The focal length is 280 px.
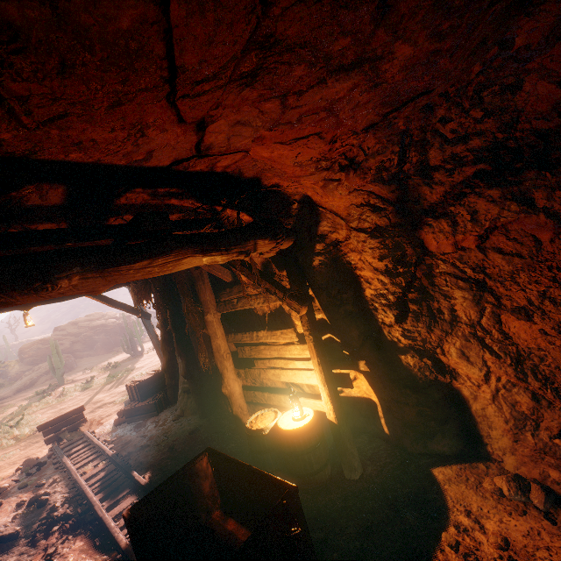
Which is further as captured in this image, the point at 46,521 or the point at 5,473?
the point at 5,473

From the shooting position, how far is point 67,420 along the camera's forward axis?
862cm

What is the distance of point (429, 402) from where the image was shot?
4.07 m

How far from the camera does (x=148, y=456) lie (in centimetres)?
646

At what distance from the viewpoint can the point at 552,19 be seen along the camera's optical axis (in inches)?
75.2

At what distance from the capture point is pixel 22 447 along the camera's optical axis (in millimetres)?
10477

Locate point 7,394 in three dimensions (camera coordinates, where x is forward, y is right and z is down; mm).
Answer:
(22109, -21522, 8947)

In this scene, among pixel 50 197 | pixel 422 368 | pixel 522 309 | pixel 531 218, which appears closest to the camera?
pixel 50 197

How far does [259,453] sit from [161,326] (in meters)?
5.11

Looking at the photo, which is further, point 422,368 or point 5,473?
point 5,473

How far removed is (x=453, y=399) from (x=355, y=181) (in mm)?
3313

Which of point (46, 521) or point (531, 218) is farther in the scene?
point (46, 521)

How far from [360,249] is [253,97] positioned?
2341 mm

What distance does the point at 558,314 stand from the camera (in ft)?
9.07

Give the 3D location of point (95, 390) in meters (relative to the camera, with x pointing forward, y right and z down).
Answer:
(16.12, -10.61, 6.32)

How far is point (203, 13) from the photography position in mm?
1131

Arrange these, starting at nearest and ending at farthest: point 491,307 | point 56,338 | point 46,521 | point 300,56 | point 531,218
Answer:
1. point 300,56
2. point 531,218
3. point 491,307
4. point 46,521
5. point 56,338

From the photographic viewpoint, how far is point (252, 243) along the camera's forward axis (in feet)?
10.9

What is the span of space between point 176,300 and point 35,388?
79.1 ft

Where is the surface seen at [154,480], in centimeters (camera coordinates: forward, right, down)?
(545, -244, 389)

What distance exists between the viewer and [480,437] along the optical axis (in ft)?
12.7

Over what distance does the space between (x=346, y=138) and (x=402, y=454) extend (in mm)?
4666

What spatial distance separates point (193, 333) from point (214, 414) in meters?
2.25
